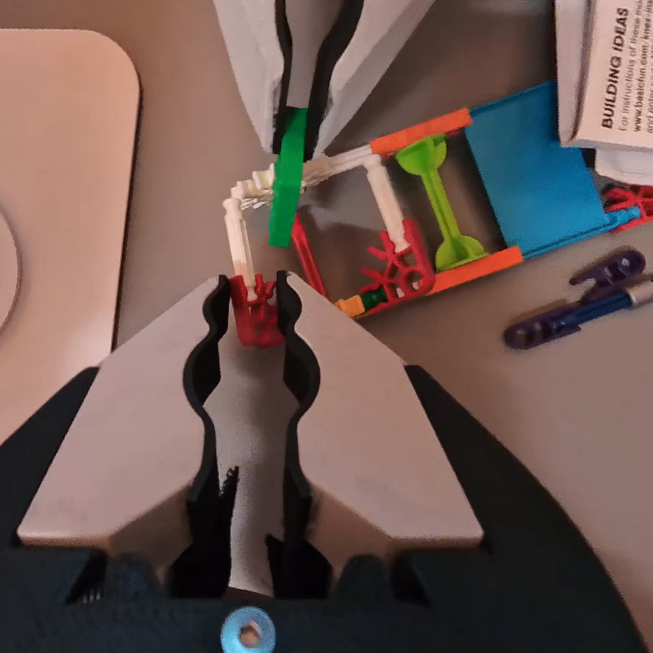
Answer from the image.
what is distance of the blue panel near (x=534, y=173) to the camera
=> Around 18.3 centimetres.
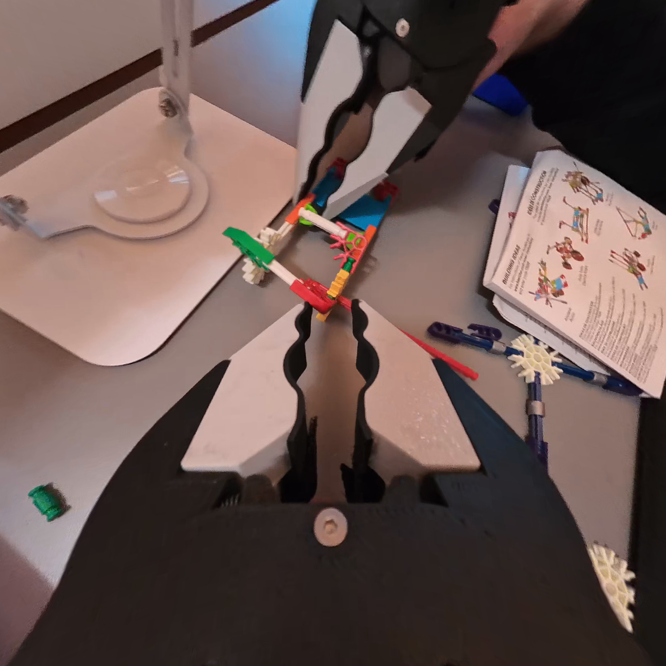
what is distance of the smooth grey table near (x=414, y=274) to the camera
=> Around 22.1 centimetres.
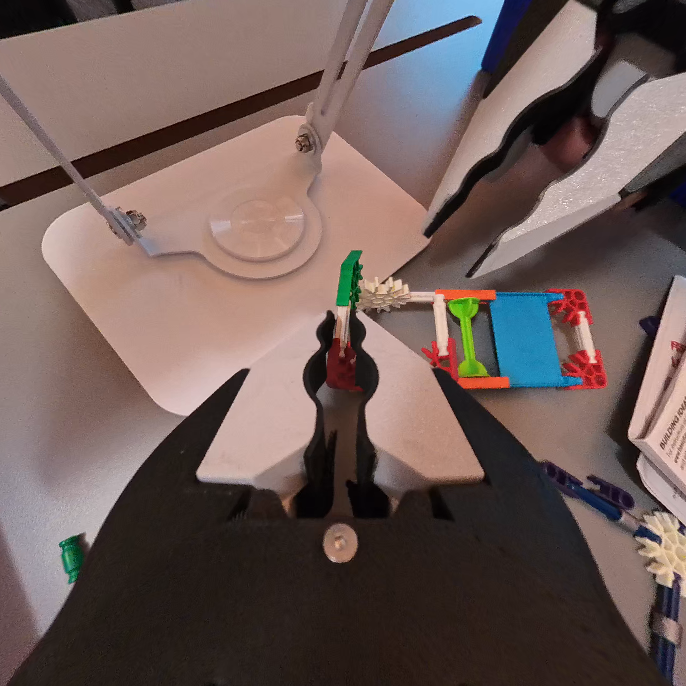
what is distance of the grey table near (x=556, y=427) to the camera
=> Around 17.9 centimetres.
